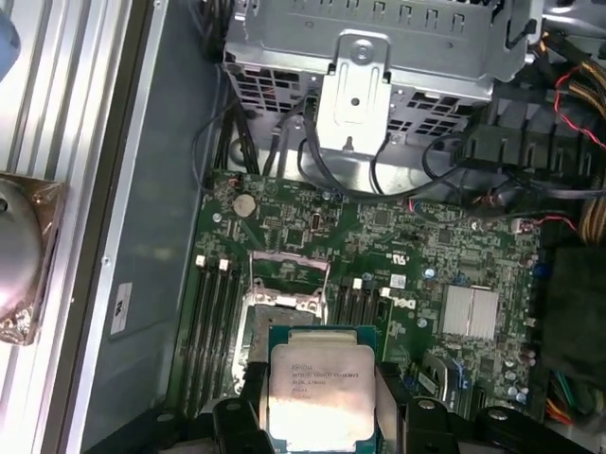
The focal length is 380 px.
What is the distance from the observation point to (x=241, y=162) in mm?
358

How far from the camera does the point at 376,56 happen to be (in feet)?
0.863

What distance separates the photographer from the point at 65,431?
18.2 centimetres

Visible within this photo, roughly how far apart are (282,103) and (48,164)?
240 mm

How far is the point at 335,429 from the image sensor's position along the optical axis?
14.9cm

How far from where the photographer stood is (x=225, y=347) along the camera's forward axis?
32.9 centimetres

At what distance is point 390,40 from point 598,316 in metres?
0.238

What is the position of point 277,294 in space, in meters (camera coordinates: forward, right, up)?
(0.324, -0.020, -0.054)

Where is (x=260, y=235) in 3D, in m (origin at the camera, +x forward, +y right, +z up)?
(0.337, -0.036, -0.004)

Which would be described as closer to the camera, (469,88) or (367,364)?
(367,364)

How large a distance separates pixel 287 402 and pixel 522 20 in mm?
242

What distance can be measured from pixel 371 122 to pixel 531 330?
9.08 inches

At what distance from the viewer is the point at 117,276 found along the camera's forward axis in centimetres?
21.5

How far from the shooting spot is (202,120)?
31.6cm

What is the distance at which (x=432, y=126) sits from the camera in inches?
12.83

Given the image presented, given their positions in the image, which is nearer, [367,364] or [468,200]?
[367,364]
